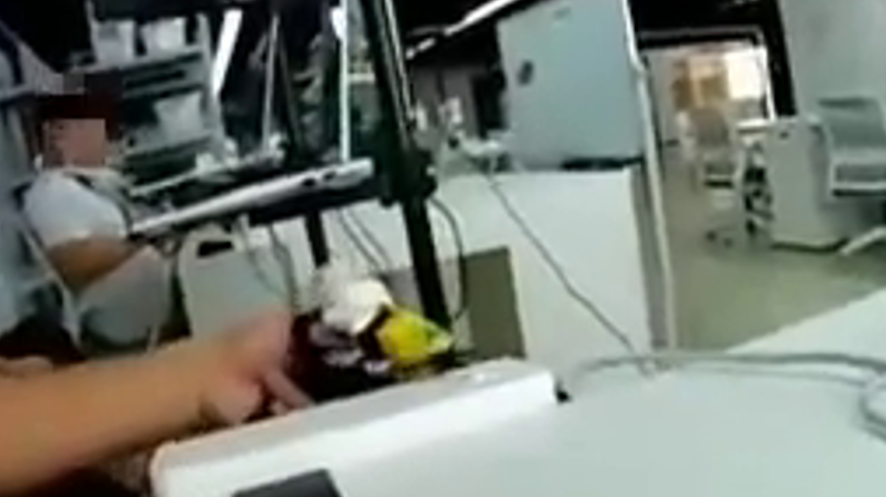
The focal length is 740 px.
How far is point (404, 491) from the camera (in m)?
0.329
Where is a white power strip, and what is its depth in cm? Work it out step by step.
Pixel: (334, 439)
Edge pixels: (157, 486), (553, 383)
Span in pixels = sqrt((553 - 157)**2 + (486 - 383)**2) = 409 px
Physical span ~ 21.9 cm
Depth = focal length * physical span / span in pixels = 740 * 21.9 / 409 = 39.6 cm
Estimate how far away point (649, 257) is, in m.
2.288
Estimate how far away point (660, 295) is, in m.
2.300
